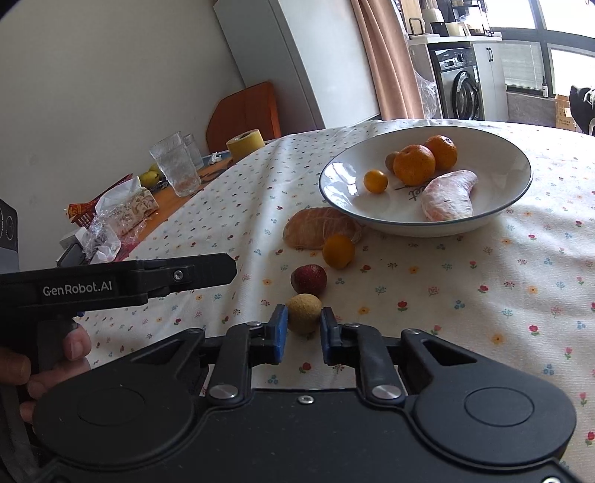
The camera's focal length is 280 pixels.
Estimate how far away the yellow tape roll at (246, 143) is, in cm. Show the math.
Real size ~ 7.3 cm
Edges: (230, 152), (261, 136)
Size in the image = sqrt((261 - 230)**2 + (152 - 136)**2) = 35 px
Distance from the camera = focal length * real size / size in the image = 280 * 7.3 / 35 = 58.4 cm
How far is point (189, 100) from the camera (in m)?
1.122
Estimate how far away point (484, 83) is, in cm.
147.0
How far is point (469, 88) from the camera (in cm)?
137.1
